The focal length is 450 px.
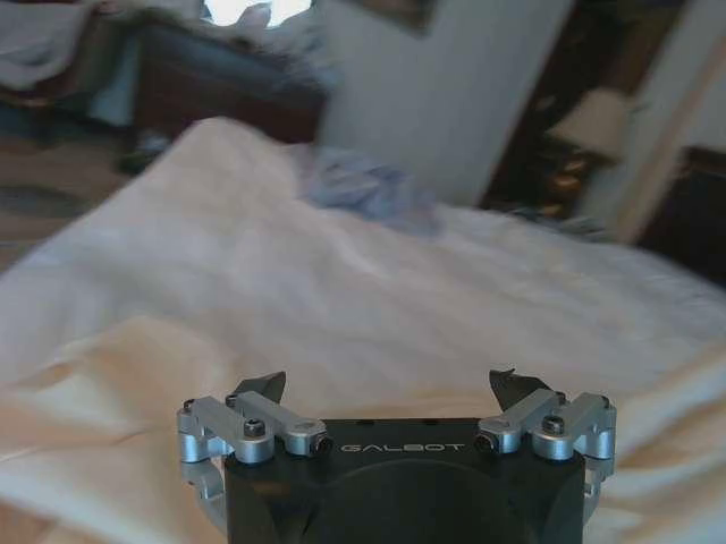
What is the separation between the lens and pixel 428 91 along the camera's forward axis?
347.6 centimetres

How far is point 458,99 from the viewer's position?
354.4 cm

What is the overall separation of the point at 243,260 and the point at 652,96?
269.6 cm

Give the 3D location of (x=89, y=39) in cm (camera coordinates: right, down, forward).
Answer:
(-147.6, -126.8, 233.6)

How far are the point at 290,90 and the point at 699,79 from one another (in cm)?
223.0

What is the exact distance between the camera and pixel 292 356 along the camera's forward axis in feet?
1.613

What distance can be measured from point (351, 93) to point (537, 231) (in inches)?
88.61

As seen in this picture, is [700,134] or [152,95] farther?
[152,95]

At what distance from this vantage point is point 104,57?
8.486 ft

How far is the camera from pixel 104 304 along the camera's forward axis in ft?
1.453

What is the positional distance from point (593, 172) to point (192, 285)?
2.774m

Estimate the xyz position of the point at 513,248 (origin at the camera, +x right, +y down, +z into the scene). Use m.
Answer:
(0.464, -0.097, 1.437)

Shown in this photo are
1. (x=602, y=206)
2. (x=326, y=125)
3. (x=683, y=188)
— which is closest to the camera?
(x=683, y=188)

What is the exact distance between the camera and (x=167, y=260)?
0.573 metres

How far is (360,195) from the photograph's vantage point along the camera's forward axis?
110.5 centimetres

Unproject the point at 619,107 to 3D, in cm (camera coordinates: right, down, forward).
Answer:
(131.3, -90.0, 233.1)

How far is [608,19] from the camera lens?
10.758 ft

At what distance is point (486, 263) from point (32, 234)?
1685 millimetres

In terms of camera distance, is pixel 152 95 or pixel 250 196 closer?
pixel 250 196

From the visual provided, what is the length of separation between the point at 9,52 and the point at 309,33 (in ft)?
5.255

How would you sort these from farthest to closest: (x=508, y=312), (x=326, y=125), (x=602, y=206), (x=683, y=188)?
(x=326, y=125), (x=602, y=206), (x=683, y=188), (x=508, y=312)

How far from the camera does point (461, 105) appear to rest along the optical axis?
357.5cm

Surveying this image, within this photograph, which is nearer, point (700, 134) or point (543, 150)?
point (700, 134)
